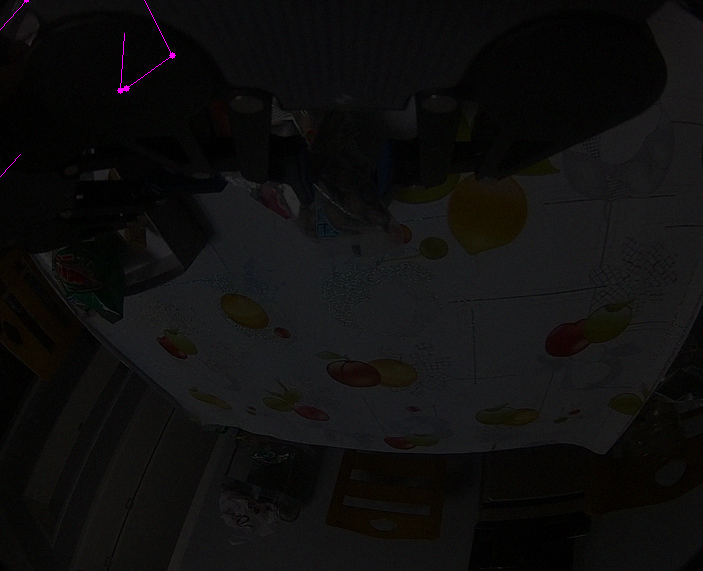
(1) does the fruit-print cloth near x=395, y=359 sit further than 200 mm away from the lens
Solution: yes
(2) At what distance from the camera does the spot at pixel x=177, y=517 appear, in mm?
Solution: 1785 mm
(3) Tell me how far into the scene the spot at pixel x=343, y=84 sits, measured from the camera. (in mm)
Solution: 54 mm
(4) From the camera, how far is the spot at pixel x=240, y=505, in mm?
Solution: 1019 mm
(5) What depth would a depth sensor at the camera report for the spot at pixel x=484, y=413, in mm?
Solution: 364 mm
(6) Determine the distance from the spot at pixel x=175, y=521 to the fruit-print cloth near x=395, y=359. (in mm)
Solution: 2709 mm
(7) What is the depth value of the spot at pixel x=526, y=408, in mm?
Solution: 339 mm
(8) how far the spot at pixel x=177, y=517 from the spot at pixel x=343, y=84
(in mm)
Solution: 2912 mm
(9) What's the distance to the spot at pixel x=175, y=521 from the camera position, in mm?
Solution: 1755 mm
